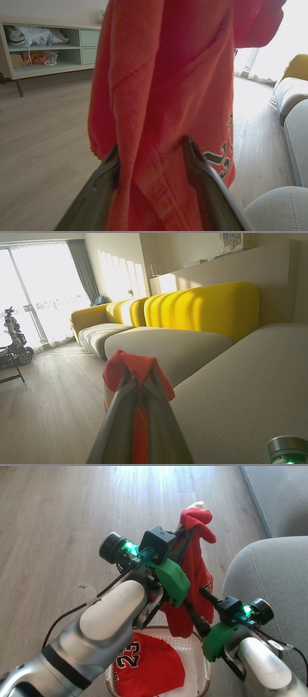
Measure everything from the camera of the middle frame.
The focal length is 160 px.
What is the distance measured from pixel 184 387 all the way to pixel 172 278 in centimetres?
157.9

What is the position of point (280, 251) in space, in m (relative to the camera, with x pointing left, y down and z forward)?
(-0.852, -0.652, 1.036)

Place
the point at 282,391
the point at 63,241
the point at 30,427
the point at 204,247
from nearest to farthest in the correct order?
the point at 282,391 < the point at 30,427 < the point at 204,247 < the point at 63,241

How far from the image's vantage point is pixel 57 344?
3.341 meters

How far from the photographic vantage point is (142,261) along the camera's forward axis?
216.8cm

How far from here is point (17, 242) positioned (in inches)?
104.60

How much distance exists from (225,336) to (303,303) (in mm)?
656

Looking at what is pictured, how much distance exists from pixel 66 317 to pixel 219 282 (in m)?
3.218

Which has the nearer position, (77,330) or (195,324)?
(195,324)

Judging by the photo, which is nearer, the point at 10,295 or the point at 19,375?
the point at 19,375

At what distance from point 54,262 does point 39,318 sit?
126.3cm

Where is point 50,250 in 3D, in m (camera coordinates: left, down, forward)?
(2.198, -2.081, 3.057)

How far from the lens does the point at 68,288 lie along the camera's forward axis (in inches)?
131.21

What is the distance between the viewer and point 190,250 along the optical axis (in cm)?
190.0

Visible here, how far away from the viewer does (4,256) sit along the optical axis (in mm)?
2642

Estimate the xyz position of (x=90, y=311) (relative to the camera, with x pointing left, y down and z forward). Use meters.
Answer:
(1.137, -0.663, 2.711)

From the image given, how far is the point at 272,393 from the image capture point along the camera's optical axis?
50.5 cm

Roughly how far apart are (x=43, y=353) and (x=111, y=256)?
2.313m

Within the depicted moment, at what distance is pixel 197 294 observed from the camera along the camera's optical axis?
132.4 cm

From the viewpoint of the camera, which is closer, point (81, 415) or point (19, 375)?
point (81, 415)

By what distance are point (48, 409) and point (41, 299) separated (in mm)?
2822

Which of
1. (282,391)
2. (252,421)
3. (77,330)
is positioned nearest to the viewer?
(252,421)

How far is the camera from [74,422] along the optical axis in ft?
3.432
